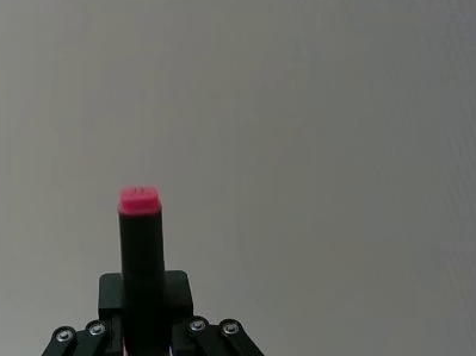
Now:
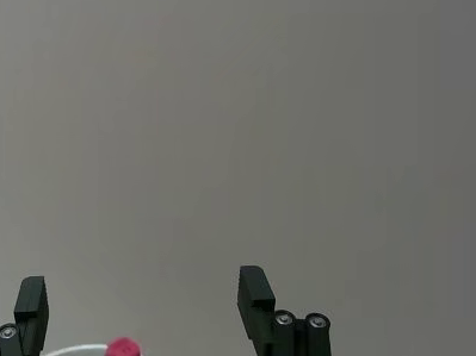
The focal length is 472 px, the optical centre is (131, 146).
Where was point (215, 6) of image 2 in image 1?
[235, 5]
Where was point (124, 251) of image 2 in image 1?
[222, 294]
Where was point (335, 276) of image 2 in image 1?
out of view
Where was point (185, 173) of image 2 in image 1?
[261, 199]
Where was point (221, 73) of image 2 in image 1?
[266, 78]
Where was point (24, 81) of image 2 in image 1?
[66, 141]
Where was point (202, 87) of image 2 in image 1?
[250, 100]
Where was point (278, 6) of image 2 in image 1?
out of view
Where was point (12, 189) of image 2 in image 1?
[90, 250]
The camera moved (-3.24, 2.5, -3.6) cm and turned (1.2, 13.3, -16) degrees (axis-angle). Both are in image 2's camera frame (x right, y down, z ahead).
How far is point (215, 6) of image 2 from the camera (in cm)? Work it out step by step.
In image 1: (235, 5)
Lens distortion: small
Corrected for the turn = (235, 5) rotated by (-1.2, -13.3, 16) degrees = (157, 38)
Disparity in x = 157 − 215 = -58 px
Pixels from centre = 157 − 131 = 26 px
Depth = (focal length × move right − pixels from centre × move ahead) / disparity = (472 × (-3.24) − 26 × (-3.6)) / (-58) = (-1529.28 − (-93.6)) / (-58) = -1435.68 / (-58) = 24.8 cm
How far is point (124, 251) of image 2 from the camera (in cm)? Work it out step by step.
In image 1: (222, 294)
Lens distortion: small
Corrected for the turn = (222, 294) rotated by (-1.2, -13.3, 16) degrees = (67, 308)
Disparity in x = 67 − 124 = -57 px
Pixels from centre = 67 − 131 = -64 px
Depth = (focal length × move right − pixels from centre × move ahead) / disparity = (472 × (-3.24) − (-64) × (-3.6)) / (-57) = (-1529.28 − 230.4) / (-57) = -1759.68 / (-57) = 30.9 cm
